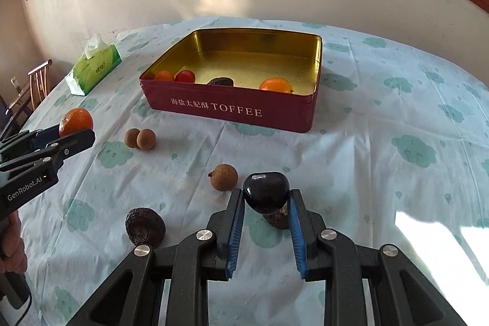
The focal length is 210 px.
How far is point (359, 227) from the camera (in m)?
0.158
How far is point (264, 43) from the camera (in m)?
0.339
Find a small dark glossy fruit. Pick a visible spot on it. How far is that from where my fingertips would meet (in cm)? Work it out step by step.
Where the fingertips would meet: at (266, 199), depth ~ 12.9 cm
Small dark glossy fruit: at (267, 189), depth ~ 11.2 cm
Ahead = object depth - fingertip depth = 11.2 - 12.9 = -1.7 cm
Right of the fingertips ~ 0.0 cm
Down from the fingertips ~ -1.1 cm
Straight-line distance = sqrt(ahead**2 + right**2 + down**2) = sqrt((-1.7)**2 + 0.0**2 + (-1.1)**2) = 2.0 cm
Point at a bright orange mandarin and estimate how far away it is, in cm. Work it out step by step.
Pixel: (274, 84)
Opposite edges: (261, 83), (291, 86)
Size in pixels = sqrt((291 - 261)**2 + (86 - 83)**2) = 30 px
True size ~ 3.7 cm
Depth = focal length * true size / size in pixels = 210 * 3.7 / 30 = 25.9 cm
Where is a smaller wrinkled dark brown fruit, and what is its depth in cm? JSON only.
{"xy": [145, 226], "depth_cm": 14.4}
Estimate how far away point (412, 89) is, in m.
0.287
